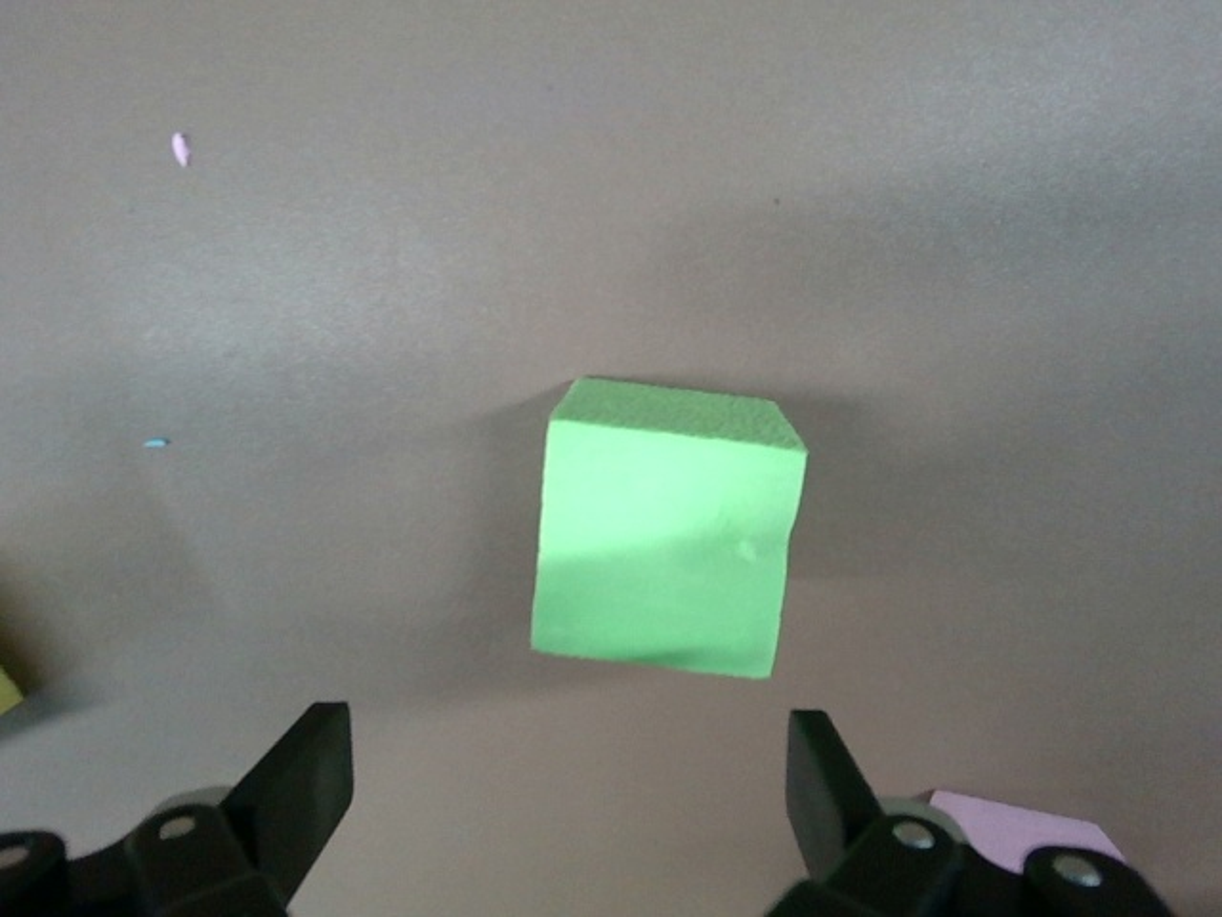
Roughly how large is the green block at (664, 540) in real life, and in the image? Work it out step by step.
Real size ~ 7.6 cm
Edge pixels: (650, 663), (683, 390)
Size in the image = sqrt((683 - 650)**2 + (663 - 390)**2) = 275 px
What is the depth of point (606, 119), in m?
0.208
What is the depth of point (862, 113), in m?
0.204
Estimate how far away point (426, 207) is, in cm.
21.7
